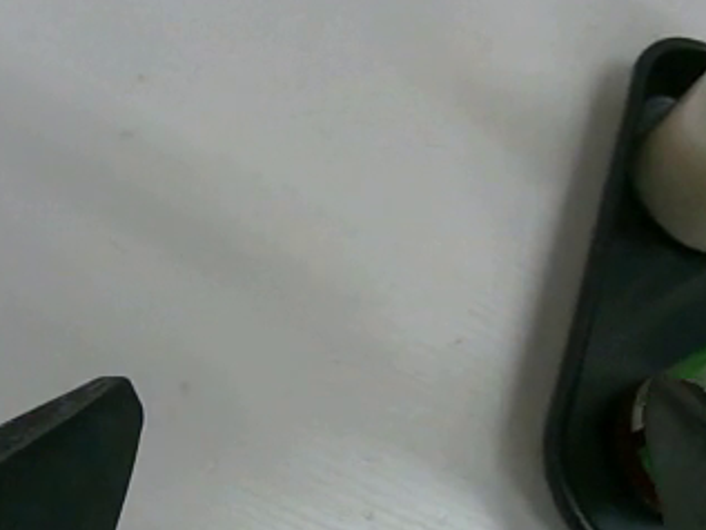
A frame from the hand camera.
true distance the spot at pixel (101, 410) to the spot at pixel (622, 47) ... 32.6 cm
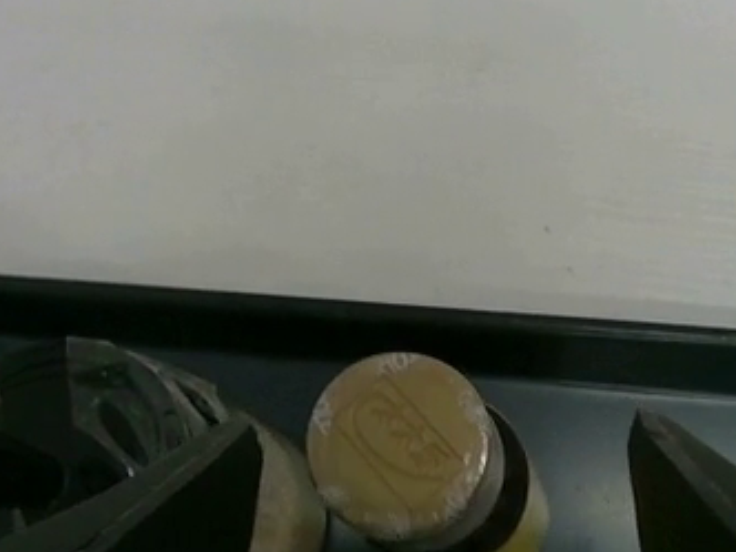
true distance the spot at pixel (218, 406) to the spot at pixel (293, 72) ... 16.5 cm
